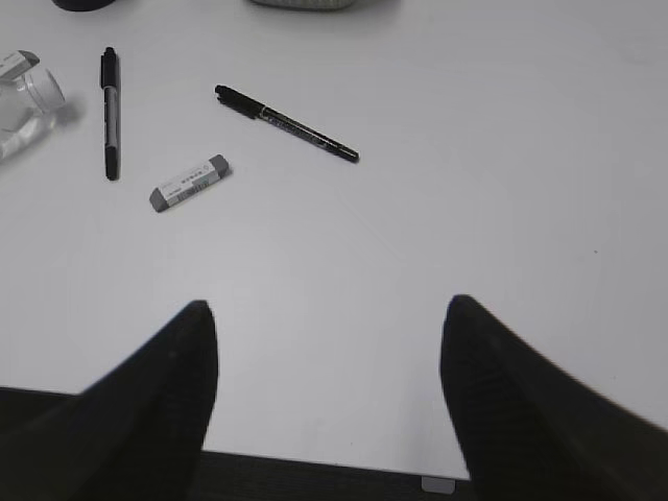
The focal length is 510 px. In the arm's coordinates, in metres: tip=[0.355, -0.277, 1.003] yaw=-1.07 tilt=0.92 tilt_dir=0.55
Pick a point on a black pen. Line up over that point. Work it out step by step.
Black pen: pixel (231, 98)
Spot straight below the gripper: (348, 440)
Gap right in the image ≈ -0.092 m
Gap up in the image ≈ 0.267 m
Image right, in the arm's axes = (cos(yaw), sin(yaw)) = (cos(-1.07), sin(-1.07)) = (0.480, -0.877)
Image up, in the arm's axes = (-sin(yaw), cos(yaw)) = (0.877, 0.480)
Move = gap right * image right + gap up * image up = -0.092 * (0.480, -0.877) + 0.267 * (0.877, 0.480) = (0.190, 0.209) m
Goal = tip + move = (0.355, -0.277) + (0.190, 0.209) = (0.545, -0.068) m
Distance to move = sqrt(0.190^2 + 0.209^2) = 0.282 m
Lined up before the move (within 0.02 m)? 0.282 >= 0.02, so no
